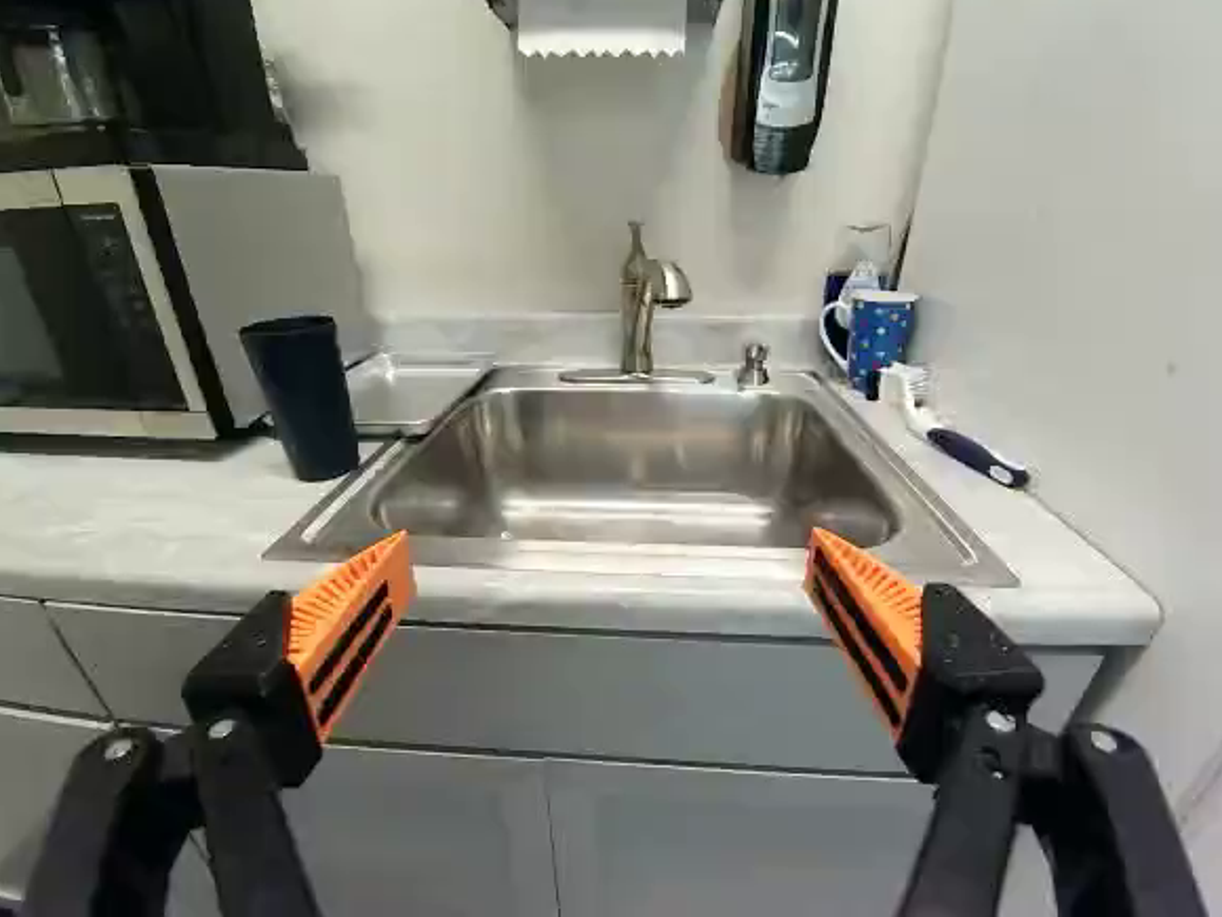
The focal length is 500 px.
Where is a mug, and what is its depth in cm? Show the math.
Pixel: (877, 315)
Endpoints: (847, 299), (900, 359)
Span in pixels = √((900 − 847)² + (359 − 299)²) = 80 px
Physical span ≈ 11.8 cm
Depth = focal length × physical span ÷ span in pixels = 500 × 11.8 ÷ 80 = 73.8 cm
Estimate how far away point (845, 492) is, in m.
0.60
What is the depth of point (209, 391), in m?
0.57
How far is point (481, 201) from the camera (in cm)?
86.1
